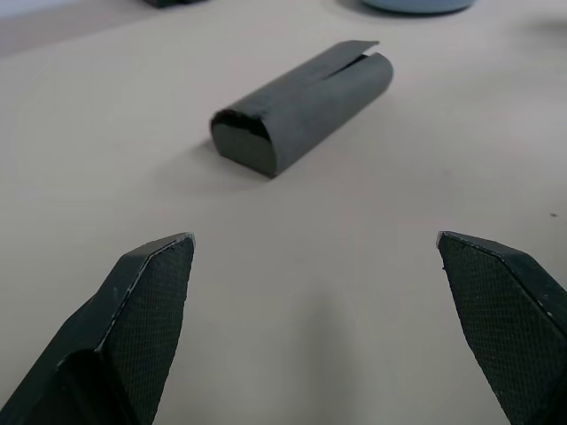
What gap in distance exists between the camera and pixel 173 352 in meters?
0.08

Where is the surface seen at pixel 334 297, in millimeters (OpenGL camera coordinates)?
(22, -37, -157)

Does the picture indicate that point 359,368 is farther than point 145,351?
Yes

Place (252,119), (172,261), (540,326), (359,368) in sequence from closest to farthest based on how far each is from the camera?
(540,326)
(172,261)
(359,368)
(252,119)

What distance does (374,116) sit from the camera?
0.895 feet

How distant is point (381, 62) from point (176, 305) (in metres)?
0.26

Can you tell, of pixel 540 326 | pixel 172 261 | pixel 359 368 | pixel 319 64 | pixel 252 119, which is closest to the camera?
pixel 540 326

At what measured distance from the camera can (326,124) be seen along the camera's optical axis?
0.24 m

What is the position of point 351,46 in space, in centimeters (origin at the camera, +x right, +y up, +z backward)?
(5.5, 14.0, -28.8)

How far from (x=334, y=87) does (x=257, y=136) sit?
7.2cm

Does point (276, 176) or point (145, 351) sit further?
point (276, 176)

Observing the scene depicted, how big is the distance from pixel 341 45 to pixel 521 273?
0.27 m

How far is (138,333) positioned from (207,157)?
19.2 centimetres

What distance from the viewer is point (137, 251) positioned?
0.260 ft

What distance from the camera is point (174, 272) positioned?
0.284 feet

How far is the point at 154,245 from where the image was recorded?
0.278 feet

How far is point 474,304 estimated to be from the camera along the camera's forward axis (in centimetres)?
8.3

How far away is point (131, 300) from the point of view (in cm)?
6.4

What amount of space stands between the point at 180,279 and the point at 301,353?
71 mm

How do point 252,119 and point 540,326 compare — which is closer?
point 540,326

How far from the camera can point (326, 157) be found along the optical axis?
0.24 meters

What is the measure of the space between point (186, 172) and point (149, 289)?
173mm

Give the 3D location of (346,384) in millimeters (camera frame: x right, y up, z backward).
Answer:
(23, -63, -128)
